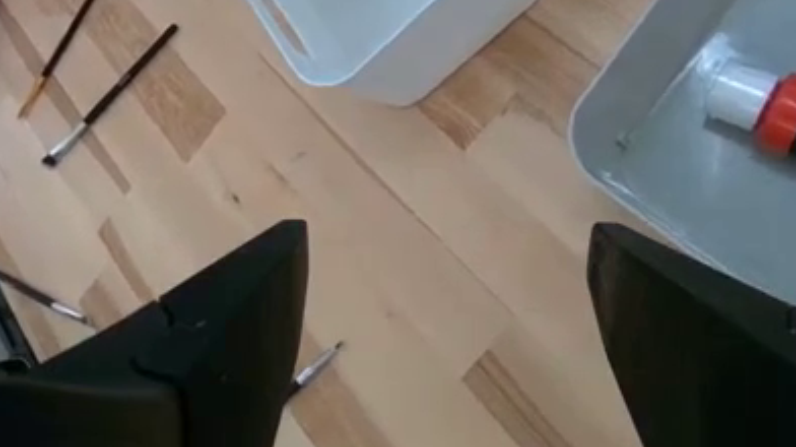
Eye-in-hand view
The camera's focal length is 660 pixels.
Which direction, right or left, would a camera pan that heads toward the white cap @ column 742, row 84?
=> right
Which side of the image centre has room free of the white cap @ column 742, row 84, right or left?
=> left
